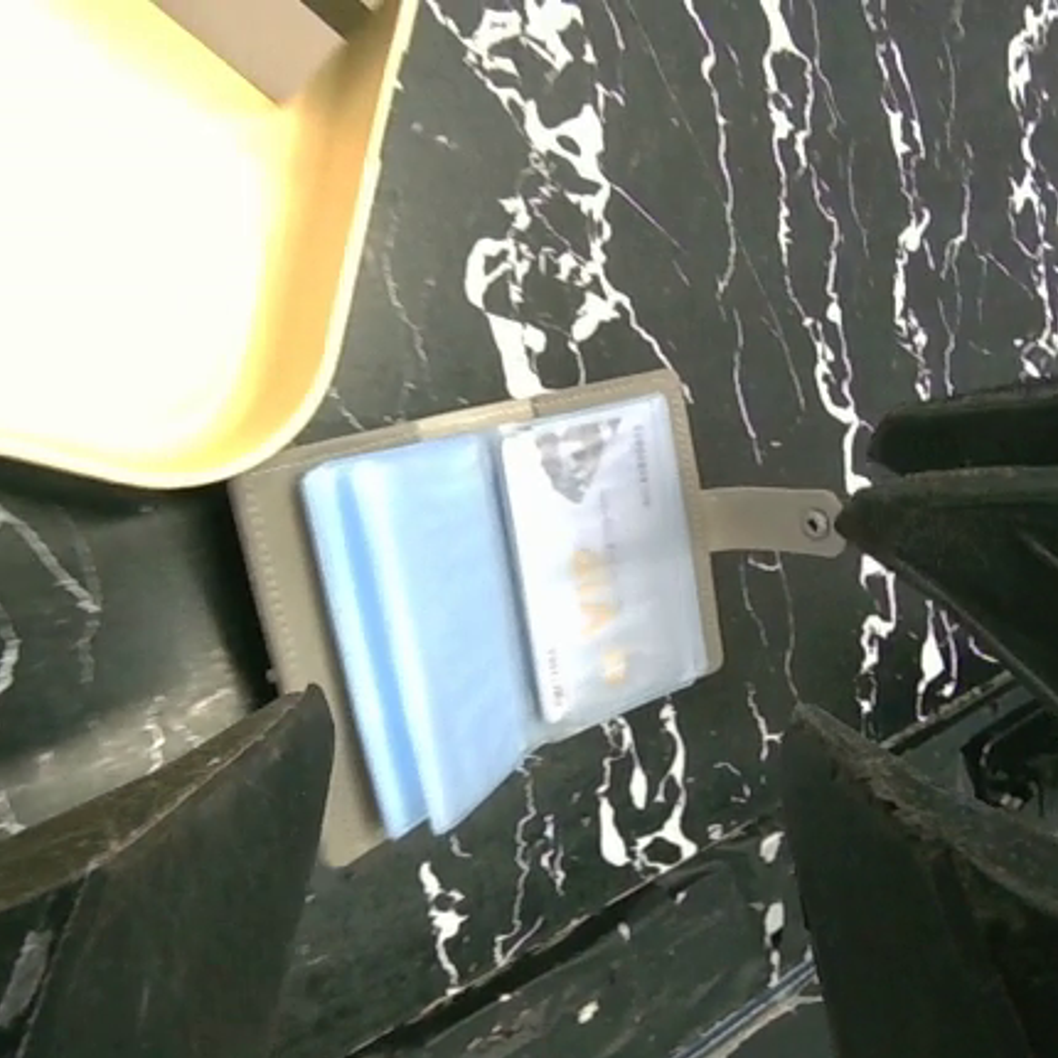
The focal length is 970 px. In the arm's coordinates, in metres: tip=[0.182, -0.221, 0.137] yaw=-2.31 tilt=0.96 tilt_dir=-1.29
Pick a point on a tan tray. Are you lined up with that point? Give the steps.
Tan tray: pixel (75, 252)
Where the gripper would land, going straight down: (308, 643)
Error right in the picture ≈ -0.044 m
Error up in the picture ≈ 0.088 m
Picture right, in the arm's axes = (cos(yaw), sin(yaw)) = (cos(-2.31), sin(-2.31)) = (-0.674, -0.739)
Picture up, in the arm's axes = (-sin(yaw), cos(yaw)) = (0.739, -0.674)
Move = error right × picture right + error up × picture up = -0.044 × (-0.674, -0.739) + 0.088 × (0.739, -0.674) = (0.095, -0.027) m
Target = tip + move = (0.182, -0.221) + (0.095, -0.027) = (0.277, -0.248) m
Distance to move = √(0.095² + (-0.027)²) = 0.099 m
Lined up (within 0.02 m)? 0.099 ≥ 0.02, so no
